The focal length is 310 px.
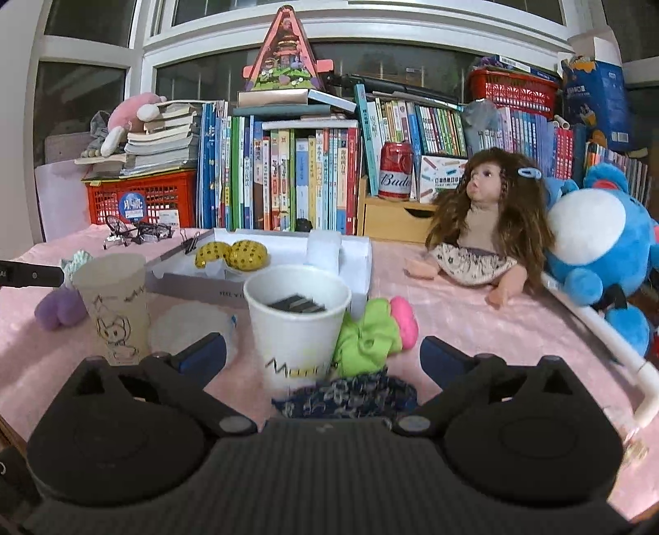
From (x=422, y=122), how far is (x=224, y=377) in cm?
60.0

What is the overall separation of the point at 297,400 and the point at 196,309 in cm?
12.6

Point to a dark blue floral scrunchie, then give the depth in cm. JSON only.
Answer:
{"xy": [350, 397], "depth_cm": 19.0}

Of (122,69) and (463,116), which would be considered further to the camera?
(122,69)

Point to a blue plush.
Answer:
(597,247)

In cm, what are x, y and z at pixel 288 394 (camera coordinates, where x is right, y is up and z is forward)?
(-2.8, -9.8, 21.1)

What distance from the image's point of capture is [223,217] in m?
0.658

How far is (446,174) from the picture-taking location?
0.554m

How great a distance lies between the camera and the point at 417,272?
42.9 cm

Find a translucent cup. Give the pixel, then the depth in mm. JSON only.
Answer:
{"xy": [115, 307], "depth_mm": 211}

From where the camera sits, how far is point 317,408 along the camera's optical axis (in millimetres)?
185

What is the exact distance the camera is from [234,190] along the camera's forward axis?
25.48 inches

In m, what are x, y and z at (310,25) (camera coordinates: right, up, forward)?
(-0.041, 0.632, 0.638)

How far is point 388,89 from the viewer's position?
22.57 inches

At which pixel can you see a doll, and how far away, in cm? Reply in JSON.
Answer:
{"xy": [482, 222], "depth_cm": 42.2}

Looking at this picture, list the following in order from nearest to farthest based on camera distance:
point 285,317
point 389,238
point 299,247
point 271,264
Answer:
point 285,317, point 271,264, point 299,247, point 389,238

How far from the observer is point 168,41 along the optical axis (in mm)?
690

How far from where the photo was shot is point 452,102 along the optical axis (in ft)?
1.829

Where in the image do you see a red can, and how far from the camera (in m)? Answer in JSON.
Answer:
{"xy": [396, 171], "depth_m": 0.553}

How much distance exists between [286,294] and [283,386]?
72mm

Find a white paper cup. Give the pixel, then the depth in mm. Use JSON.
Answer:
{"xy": [299, 325], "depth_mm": 180}

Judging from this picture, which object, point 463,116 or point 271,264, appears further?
point 463,116

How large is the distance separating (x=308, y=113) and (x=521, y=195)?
0.435m
